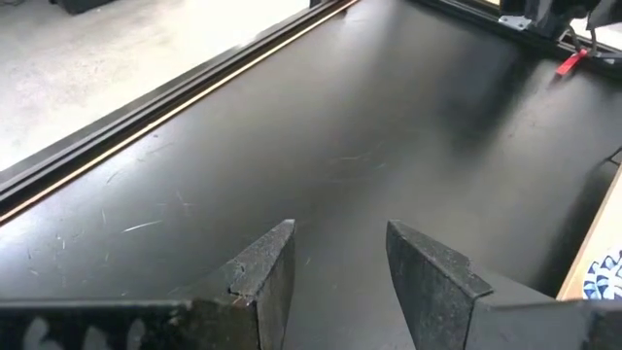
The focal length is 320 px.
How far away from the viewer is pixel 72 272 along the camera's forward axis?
32.4 centimetres

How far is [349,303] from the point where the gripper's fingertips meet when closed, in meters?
0.24

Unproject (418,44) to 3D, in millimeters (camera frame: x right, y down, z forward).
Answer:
(198, -254, 593)

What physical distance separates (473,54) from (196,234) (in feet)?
1.87

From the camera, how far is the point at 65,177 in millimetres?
385

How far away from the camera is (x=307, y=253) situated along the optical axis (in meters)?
0.35

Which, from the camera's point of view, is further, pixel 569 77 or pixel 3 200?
pixel 569 77

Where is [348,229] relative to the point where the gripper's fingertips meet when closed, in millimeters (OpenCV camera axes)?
(30, 41, 259)

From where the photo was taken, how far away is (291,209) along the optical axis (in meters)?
0.38

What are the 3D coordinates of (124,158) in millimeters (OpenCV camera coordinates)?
(-245, -25, 405)

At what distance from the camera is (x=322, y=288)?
330 millimetres

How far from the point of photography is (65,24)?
1.95 m

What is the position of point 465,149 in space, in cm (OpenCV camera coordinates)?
(21.7, -4.2, 45.0)

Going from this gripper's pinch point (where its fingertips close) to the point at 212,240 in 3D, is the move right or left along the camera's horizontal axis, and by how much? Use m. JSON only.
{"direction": "left", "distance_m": 0.124}

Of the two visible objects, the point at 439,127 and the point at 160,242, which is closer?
the point at 160,242

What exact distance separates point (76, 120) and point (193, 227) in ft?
5.24

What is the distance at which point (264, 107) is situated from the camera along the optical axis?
472 mm

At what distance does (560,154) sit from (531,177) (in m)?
0.07

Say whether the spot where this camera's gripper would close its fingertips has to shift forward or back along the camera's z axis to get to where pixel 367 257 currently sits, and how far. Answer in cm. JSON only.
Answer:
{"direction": "forward", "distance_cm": 24.3}

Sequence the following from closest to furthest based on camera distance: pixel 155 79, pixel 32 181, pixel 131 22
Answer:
pixel 32 181 → pixel 155 79 → pixel 131 22

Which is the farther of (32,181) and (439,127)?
(439,127)

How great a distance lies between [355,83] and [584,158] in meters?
0.35

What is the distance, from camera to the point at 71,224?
353 millimetres

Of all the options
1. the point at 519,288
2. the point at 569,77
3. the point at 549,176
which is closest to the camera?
the point at 519,288

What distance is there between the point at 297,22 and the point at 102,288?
522 millimetres

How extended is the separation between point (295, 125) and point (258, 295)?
0.41 m

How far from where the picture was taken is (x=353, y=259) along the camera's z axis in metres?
0.35
